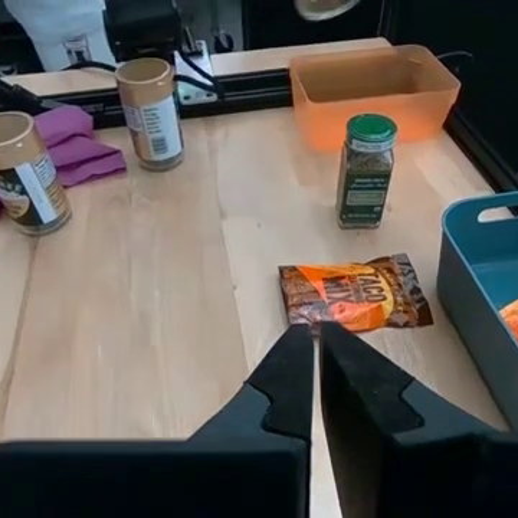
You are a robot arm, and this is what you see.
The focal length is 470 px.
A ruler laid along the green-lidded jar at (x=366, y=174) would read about 11cm.
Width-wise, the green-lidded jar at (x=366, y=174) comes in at 4cm.
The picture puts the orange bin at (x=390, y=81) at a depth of 65cm.
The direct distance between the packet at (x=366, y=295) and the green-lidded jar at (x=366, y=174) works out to 11cm.
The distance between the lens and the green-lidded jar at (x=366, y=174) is 42cm.
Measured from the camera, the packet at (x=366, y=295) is 40cm away.
